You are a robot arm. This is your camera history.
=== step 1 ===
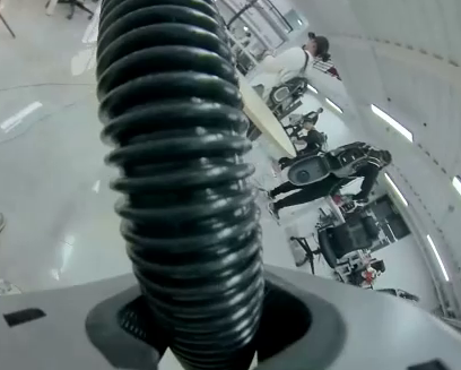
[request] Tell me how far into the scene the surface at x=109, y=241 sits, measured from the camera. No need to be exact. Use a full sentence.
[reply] In camera coordinates, the surface at x=109, y=241 has a depth of 65 cm.
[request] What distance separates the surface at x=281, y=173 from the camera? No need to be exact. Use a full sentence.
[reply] Seen from the camera, the surface at x=281, y=173 lies at a depth of 360 cm.
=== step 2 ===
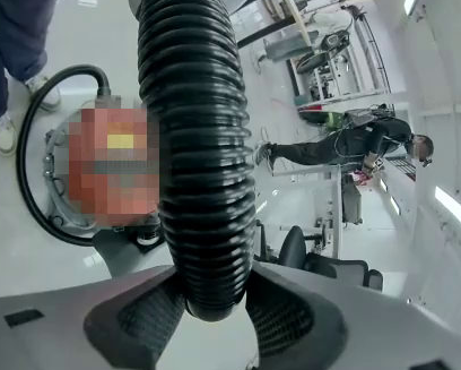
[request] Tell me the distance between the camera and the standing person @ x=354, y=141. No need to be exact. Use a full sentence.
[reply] From where the picture was taken, the standing person @ x=354, y=141 is about 117 cm away.
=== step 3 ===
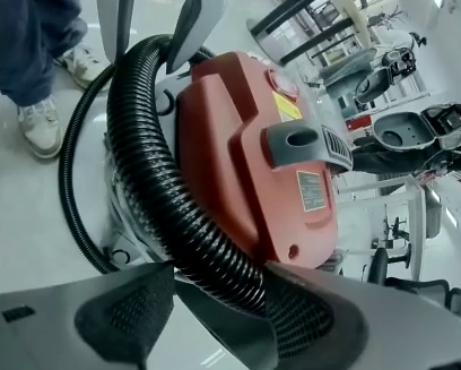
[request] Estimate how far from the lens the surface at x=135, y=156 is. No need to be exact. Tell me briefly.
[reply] The depth at the surface at x=135, y=156 is 9 cm.
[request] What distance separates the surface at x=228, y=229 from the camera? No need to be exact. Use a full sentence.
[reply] The photo places the surface at x=228, y=229 at a depth of 11 cm.
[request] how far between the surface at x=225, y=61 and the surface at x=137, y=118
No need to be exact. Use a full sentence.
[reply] The surface at x=225, y=61 and the surface at x=137, y=118 are 13 cm apart.
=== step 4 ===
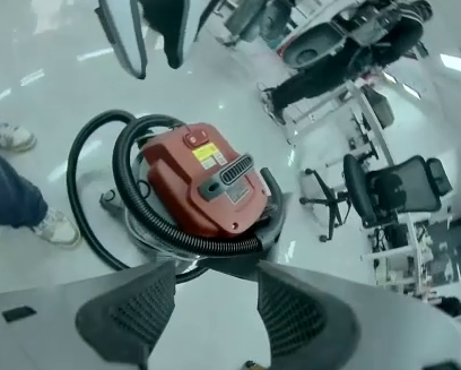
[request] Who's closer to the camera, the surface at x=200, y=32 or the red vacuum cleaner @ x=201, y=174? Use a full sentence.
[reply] Between the surface at x=200, y=32 and the red vacuum cleaner @ x=201, y=174, the one that comes first in depth is the red vacuum cleaner @ x=201, y=174.
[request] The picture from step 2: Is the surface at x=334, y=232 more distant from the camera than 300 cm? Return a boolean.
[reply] false
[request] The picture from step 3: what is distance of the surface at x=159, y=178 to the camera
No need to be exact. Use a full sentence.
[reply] In camera coordinates, the surface at x=159, y=178 has a depth of 9 cm.
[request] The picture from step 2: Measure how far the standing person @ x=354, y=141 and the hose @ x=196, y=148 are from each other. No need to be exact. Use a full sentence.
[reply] From the standing person @ x=354, y=141 to the hose @ x=196, y=148 it is 152 cm.
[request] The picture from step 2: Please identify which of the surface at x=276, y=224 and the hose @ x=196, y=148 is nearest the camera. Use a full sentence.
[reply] Comparing the surface at x=276, y=224 and the hose @ x=196, y=148, the smaller distance from the camera belongs to the hose @ x=196, y=148.
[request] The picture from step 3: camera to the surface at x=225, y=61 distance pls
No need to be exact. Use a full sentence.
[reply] The camera is separated from the surface at x=225, y=61 by 16 cm.
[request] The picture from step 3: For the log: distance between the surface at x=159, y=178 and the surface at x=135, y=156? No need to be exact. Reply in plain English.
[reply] Straight-line distance, the surface at x=159, y=178 to the surface at x=135, y=156: 2 cm.
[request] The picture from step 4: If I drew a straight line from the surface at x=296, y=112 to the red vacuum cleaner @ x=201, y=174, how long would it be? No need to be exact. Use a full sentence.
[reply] A straight line from the surface at x=296, y=112 to the red vacuum cleaner @ x=201, y=174 would be 219 cm long.
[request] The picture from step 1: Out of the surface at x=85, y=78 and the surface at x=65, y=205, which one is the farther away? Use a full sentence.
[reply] Measured from the camera, the farther of the surface at x=85, y=78 and the surface at x=65, y=205 is the surface at x=85, y=78.
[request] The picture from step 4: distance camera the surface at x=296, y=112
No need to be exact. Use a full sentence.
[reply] The photo places the surface at x=296, y=112 at a depth of 207 cm.
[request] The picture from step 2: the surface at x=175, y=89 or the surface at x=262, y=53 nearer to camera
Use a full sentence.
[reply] When the surface at x=175, y=89 and the surface at x=262, y=53 are compared by distance to the camera, the closer is the surface at x=175, y=89.
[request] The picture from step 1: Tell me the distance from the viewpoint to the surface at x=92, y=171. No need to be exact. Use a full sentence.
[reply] The range from the camera to the surface at x=92, y=171 is 71 cm.
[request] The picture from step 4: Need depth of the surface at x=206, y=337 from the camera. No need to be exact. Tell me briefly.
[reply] The depth of the surface at x=206, y=337 is 58 cm.
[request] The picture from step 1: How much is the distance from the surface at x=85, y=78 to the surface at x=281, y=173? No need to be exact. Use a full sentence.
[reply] distance from the surface at x=85, y=78 to the surface at x=281, y=173 is roughly 352 cm
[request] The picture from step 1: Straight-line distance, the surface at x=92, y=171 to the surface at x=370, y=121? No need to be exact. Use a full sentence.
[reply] The surface at x=370, y=121 lies at a distance from the surface at x=92, y=171 of about 577 cm.
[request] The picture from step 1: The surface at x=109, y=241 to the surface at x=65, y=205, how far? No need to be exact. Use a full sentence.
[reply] The surface at x=109, y=241 and the surface at x=65, y=205 sit about 26 cm from each other.
